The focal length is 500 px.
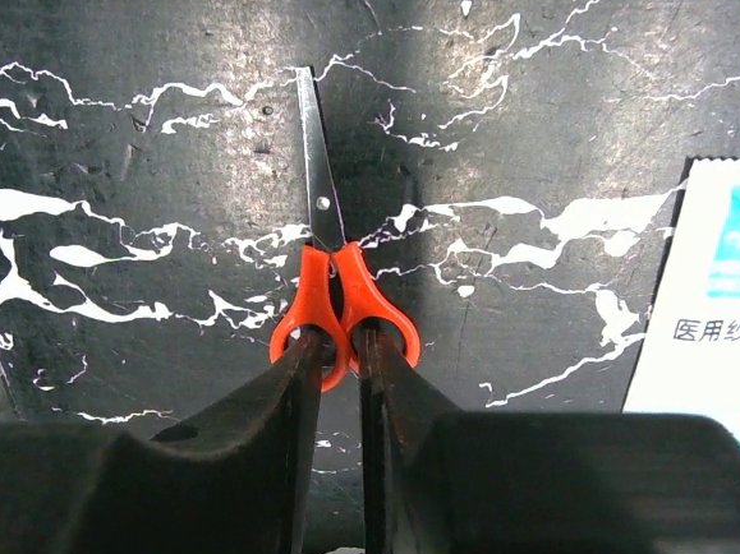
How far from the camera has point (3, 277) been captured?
14.5 centimetres

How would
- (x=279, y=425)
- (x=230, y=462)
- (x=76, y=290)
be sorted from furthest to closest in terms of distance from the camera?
(x=76, y=290) → (x=279, y=425) → (x=230, y=462)

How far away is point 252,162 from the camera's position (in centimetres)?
12.9

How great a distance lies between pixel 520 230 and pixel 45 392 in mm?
159

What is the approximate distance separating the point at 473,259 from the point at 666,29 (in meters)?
0.069

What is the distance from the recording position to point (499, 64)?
0.118 m

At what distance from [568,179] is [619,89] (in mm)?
23

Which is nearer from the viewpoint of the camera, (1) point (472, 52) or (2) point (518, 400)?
(1) point (472, 52)

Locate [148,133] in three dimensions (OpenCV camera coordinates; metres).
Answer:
(-0.056, -0.036, 0.126)

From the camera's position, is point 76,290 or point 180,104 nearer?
point 180,104

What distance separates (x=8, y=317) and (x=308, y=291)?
0.094m

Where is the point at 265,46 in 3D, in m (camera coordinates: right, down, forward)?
(-0.024, -0.054, 0.116)

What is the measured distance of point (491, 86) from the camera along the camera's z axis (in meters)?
0.120

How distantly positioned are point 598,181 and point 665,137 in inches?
0.72

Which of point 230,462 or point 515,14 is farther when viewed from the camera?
point 515,14

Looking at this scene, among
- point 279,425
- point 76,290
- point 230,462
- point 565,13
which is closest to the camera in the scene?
point 230,462

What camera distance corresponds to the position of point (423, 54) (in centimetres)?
11.7

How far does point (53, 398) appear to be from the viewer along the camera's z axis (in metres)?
0.164

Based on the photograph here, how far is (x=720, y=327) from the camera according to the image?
0.481 ft

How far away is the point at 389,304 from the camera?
14.2 cm

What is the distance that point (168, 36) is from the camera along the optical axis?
4.56 inches

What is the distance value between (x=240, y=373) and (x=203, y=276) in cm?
3.5

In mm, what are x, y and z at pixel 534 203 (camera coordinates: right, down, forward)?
(43, -19, 132)
